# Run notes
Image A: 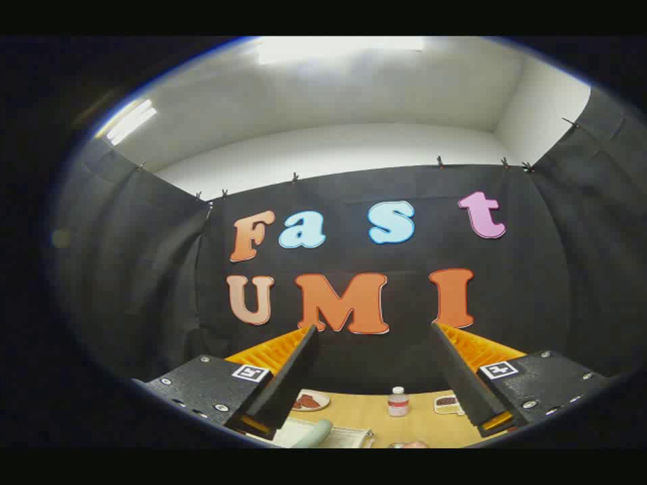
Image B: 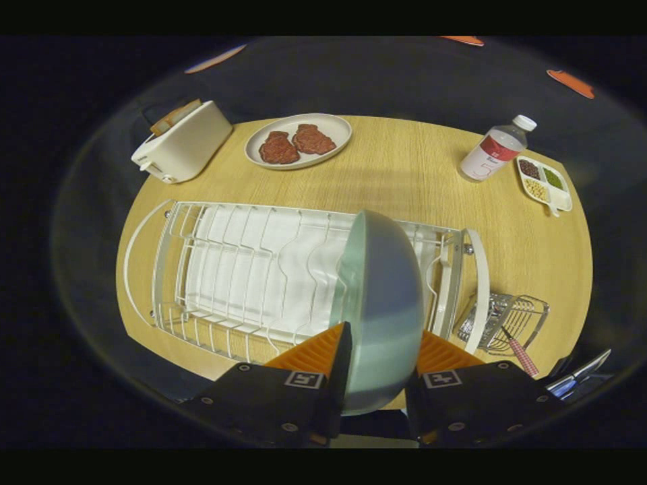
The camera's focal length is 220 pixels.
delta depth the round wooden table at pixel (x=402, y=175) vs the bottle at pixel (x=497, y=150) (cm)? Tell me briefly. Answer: Looks like 12 centimeters.
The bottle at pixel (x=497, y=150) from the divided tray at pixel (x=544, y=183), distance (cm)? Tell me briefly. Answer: Best guess: 22 centimeters.
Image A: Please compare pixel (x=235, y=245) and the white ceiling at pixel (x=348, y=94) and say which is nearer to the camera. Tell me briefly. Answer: Pixel (x=235, y=245), it seems.
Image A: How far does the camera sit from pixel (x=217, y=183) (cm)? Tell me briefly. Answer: 149 centimeters from the camera.
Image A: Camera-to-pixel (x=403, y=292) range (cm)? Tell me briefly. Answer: 68 centimeters.
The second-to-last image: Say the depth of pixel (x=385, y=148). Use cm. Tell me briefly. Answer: It's 130 centimeters away.
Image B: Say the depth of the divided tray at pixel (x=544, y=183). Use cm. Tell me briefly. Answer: Roughly 26 centimeters.
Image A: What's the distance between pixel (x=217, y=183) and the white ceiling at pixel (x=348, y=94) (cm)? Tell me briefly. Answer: ~120 centimeters
